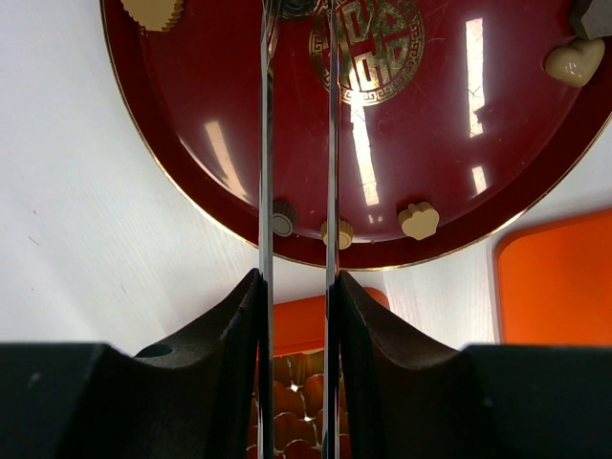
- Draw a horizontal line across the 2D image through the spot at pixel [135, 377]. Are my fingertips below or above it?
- In the 2D image, the fingertips are above the spot at pixel [135, 377].
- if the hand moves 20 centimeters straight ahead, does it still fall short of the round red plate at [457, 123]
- no
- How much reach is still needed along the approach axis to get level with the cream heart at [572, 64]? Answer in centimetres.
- 13.3 centimeters ahead.
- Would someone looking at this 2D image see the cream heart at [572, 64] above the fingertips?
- Yes.
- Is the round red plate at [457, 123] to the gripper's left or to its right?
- It's right for the round red plate at [457, 123].
